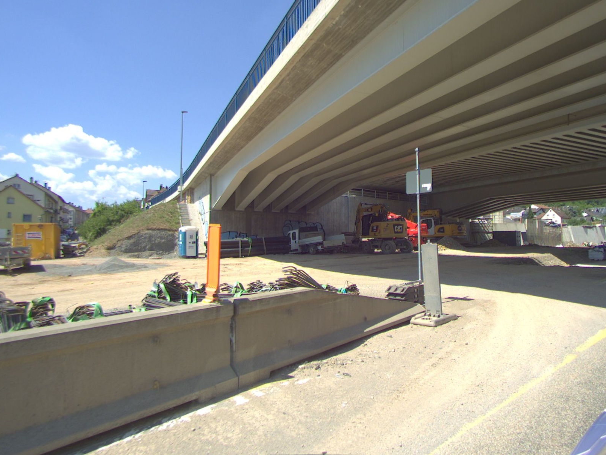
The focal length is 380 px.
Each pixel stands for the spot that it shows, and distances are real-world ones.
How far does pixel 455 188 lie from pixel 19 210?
6927cm

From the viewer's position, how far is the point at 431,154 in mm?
21866

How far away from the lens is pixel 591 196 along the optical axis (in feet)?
133

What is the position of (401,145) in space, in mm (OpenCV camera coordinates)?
(4758, -3805, 17911)

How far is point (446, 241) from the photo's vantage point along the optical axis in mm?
33542

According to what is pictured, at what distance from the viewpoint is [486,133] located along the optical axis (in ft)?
52.2

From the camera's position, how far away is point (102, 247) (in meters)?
30.7

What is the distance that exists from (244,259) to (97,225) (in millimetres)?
50176

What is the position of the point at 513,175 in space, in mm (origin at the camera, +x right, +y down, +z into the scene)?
(21867, -5210, 38345)

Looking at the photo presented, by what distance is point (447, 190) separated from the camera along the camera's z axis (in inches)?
1900

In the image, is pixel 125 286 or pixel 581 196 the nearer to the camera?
pixel 125 286

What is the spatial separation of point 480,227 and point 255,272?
157ft

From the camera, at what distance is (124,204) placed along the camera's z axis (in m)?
70.8

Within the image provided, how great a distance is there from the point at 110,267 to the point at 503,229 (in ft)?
157

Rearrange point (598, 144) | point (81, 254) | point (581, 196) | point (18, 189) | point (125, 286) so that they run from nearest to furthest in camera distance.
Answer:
point (125, 286)
point (598, 144)
point (81, 254)
point (581, 196)
point (18, 189)

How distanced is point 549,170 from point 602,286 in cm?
3115

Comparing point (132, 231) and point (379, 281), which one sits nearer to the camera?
point (379, 281)

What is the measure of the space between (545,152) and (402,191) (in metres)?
23.1

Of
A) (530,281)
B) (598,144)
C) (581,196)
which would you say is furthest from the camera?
(581,196)

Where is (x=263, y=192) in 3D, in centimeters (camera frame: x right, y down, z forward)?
(-337, -288, 3260)

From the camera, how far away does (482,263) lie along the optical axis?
1761 centimetres

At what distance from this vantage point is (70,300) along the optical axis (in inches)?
442

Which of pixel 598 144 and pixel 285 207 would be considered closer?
pixel 598 144
